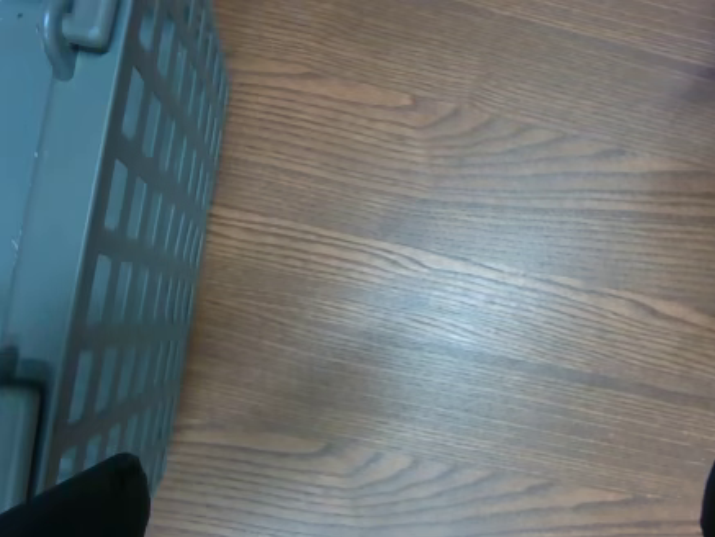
### the move, not forward, that aims the claw at the grey plastic basket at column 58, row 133?
[A] 12 cm to the left, then 4 cm up [B] 12 cm to the right, then 4 cm down [C] 12 cm to the left, then 4 cm down [D] 12 cm to the right, then 4 cm up
[A] 12 cm to the left, then 4 cm up

### The grey plastic basket — how far ahead of the fingertips along the approach axis?
[A] 16 cm [B] 11 cm
[B] 11 cm

